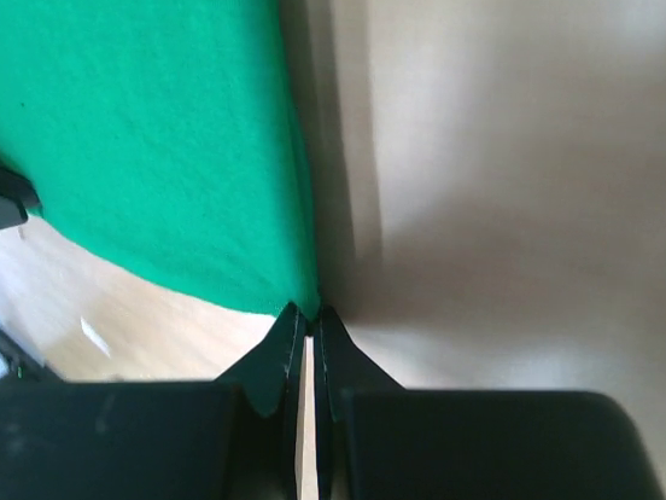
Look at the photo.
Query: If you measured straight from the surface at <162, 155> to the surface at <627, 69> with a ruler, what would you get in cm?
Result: 12.8 centimeters
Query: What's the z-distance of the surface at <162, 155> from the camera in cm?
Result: 15.2 centimeters
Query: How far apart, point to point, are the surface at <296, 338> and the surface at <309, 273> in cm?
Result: 3.1 centimeters
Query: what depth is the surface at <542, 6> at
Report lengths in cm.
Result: 8.0 centimeters
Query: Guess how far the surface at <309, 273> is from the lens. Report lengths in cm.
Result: 13.8 centimeters
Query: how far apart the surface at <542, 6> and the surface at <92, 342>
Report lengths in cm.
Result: 36.3 centimeters
